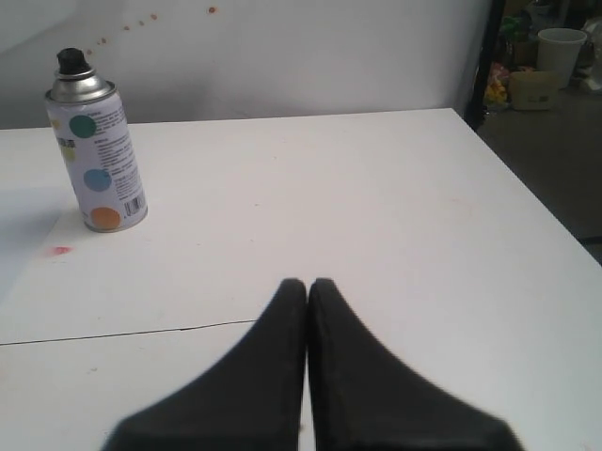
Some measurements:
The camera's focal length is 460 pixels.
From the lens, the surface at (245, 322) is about 0.358 meters away.
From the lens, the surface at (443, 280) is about 0.396 meters away.
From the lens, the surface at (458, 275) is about 0.401 meters away.
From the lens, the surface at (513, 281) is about 0.395 meters away.
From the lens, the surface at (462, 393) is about 0.305 meters away.
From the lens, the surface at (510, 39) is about 3.345 meters away.
